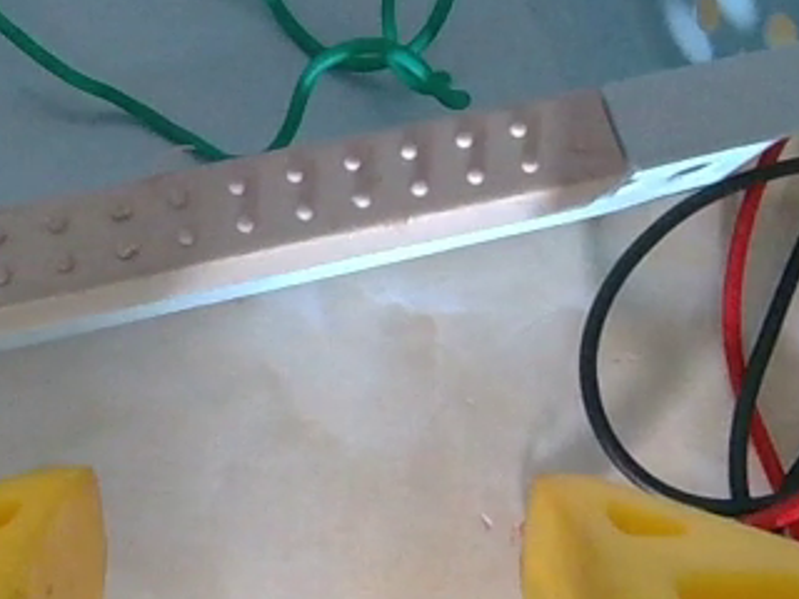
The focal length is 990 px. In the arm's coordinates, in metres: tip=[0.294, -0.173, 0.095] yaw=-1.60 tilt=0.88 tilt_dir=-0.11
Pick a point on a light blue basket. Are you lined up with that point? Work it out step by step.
Light blue basket: pixel (250, 210)
Where the gripper would land if lowered straight down: (265, 554)
Offset right in the image ≈ -0.007 m
Offset up in the image ≈ 0.031 m
Image right, in the arm's axes = (cos(yaw), sin(yaw)) = (cos(-1.60), sin(-1.60)) = (-0.029, -1.000)
Image up, in the arm's axes = (-sin(yaw), cos(yaw)) = (1.000, -0.029)
Move = offset right × image right + offset up × image up = -0.007 × (-0.029, -1.000) + 0.031 × (1.000, -0.029) = (0.031, 0.006) m
Target = tip + move = (0.294, -0.173) + (0.031, 0.006) = (0.325, -0.167) m
Length of the move = √(0.031² + 0.006²) = 0.032 m
Lined up (within 0.02 m)? 0.032 ≥ 0.02, so no
